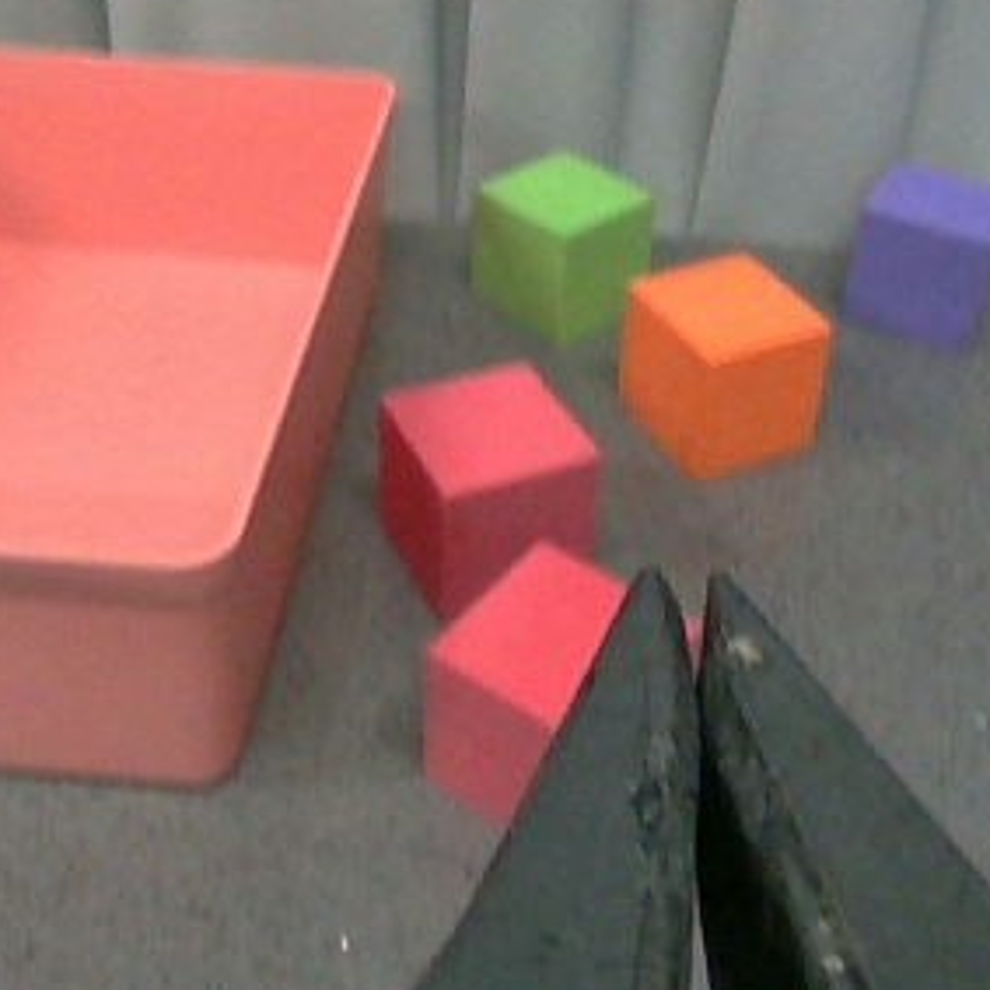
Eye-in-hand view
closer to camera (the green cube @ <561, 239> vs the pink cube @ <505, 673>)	the pink cube
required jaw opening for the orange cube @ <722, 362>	9.2 cm
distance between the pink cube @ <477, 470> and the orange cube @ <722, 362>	11.6 cm
